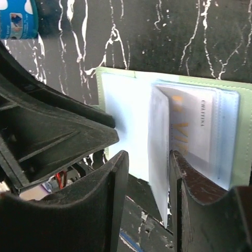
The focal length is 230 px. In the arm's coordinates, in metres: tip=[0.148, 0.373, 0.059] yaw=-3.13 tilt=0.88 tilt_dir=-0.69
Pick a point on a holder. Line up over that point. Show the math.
Holder: pixel (250, 131)
Going straight down, the gripper lands at: (177, 140)
Error right in the image ≈ 0.050 m
Error up in the image ≈ 0.018 m
Image right, in the arm's axes = (cos(yaw), sin(yaw)) = (cos(-3.13), sin(-3.13)) = (-1.000, -0.012)
Image up, in the arm's axes = (-sin(yaw), cos(yaw)) = (0.012, -1.000)
Move = error right * image right + error up * image up = 0.050 * (-1.000, -0.012) + 0.018 * (0.012, -1.000) = (-0.050, -0.019) m
Goal = tip + move = (0.148, 0.373) + (-0.050, -0.019) = (0.098, 0.354) m
Distance to move = sqrt((-0.050)^2 + (-0.019)^2) = 0.053 m
Lined up before the move (within 0.02 m)? 0.053 >= 0.02, so no
